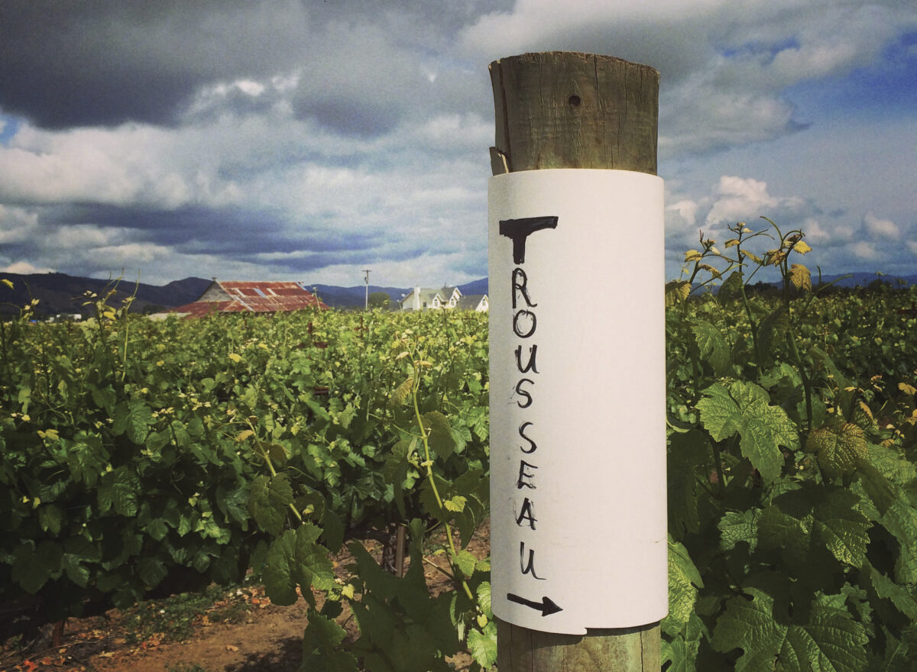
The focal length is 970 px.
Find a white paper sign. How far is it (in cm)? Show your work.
Location: (576, 401)
Opposite edges: (576, 169), (579, 631)
Span in pixels = sqrt((579 - 576)^2 + (631 - 169)^2) = 462 px
Physical span ≈ 31.4 cm
Depth = focal length * physical span / span in pixels = 970 * 31.4 / 462 = 65.9 cm
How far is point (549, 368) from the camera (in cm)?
65.2
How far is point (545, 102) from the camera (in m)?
0.673
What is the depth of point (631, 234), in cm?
66.1
